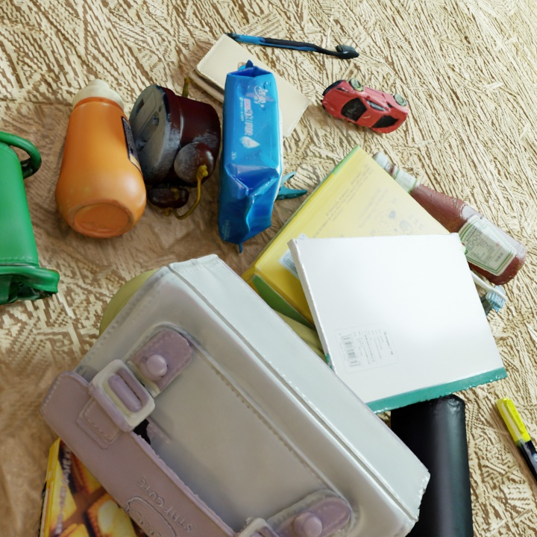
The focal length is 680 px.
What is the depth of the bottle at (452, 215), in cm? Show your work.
Edge pixels: (373, 157), (522, 266)
Real size ≈ 20.6 cm
Size in the image = √((522 − 373)² + (266 − 157)²) = 185 px
Depth = focal length × real size ÷ size in the image = 680 × 20.6 ÷ 185 = 75.7 cm
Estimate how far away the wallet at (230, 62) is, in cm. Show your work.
Edge pixels: (205, 54), (297, 123)
Real size ≈ 11.9 cm
Size in the image = √((297 − 205)² + (123 − 54)²) = 115 px
Depth = focal length × real size ÷ size in the image = 680 × 11.9 ÷ 115 = 70.4 cm
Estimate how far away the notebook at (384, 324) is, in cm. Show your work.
Edge pixels: (373, 236), (427, 400)
Real size ≈ 14.9 cm
Size in the image = √((427 − 373)² + (400 − 236)²) = 173 px
Depth = focal length × real size ÷ size in the image = 680 × 14.9 ÷ 173 = 58.6 cm
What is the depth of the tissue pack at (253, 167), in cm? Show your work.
Edge pixels: (251, 61), (241, 252)
Real size ≈ 17.1 cm
Size in the image = √((251 − 241)² + (252 − 61)²) = 191 px
Depth = focal length × real size ÷ size in the image = 680 × 17.1 ÷ 191 = 60.9 cm
